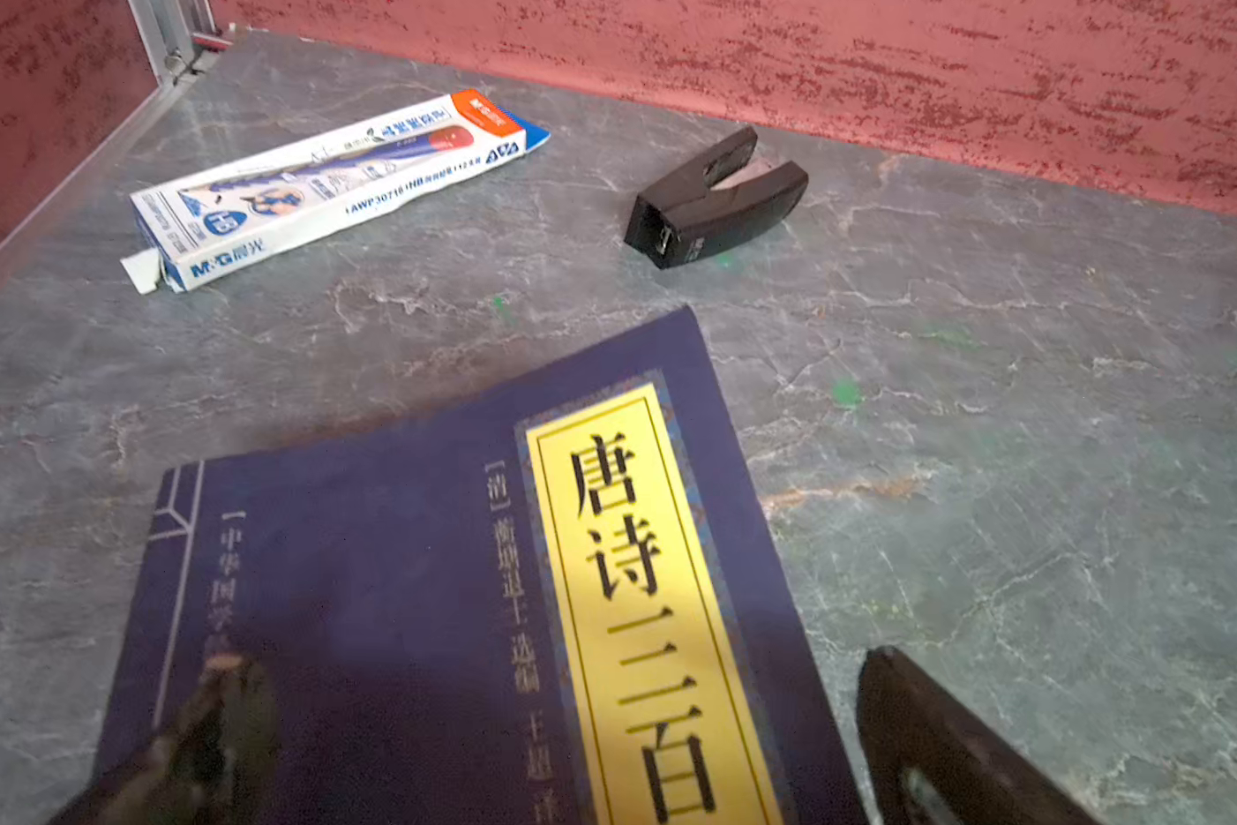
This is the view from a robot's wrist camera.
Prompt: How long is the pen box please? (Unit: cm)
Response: 18.7 centimetres

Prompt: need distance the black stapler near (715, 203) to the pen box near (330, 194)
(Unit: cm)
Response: 18.2 centimetres

